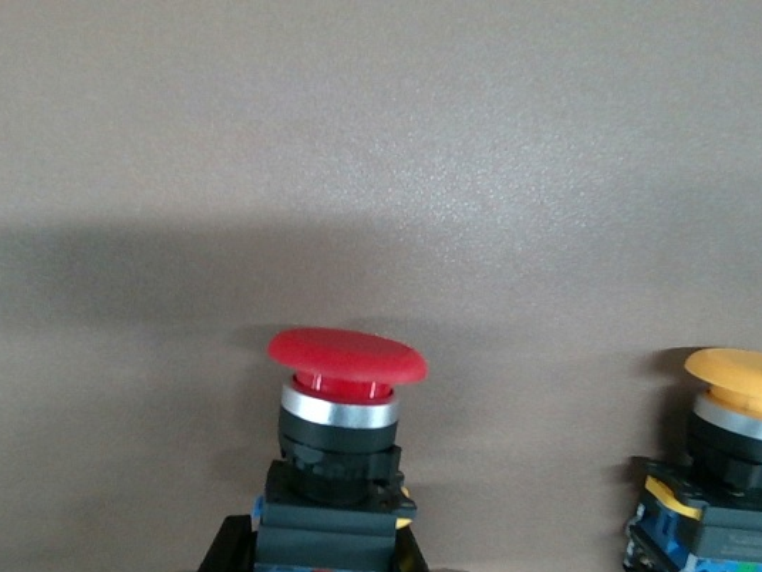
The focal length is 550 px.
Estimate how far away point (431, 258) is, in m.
0.155
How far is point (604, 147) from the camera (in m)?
0.151
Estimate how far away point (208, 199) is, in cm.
14.9
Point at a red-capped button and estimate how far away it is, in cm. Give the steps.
Position in the image: (344, 366)
Endpoints: (276, 360), (426, 372)
Apparent size = √((426 - 276)² + (372 - 360)²) = 150 px
Real size ≈ 3.6 cm
Depth = focal length × real size / apparent size = 550 × 3.6 / 150 = 13.2 cm
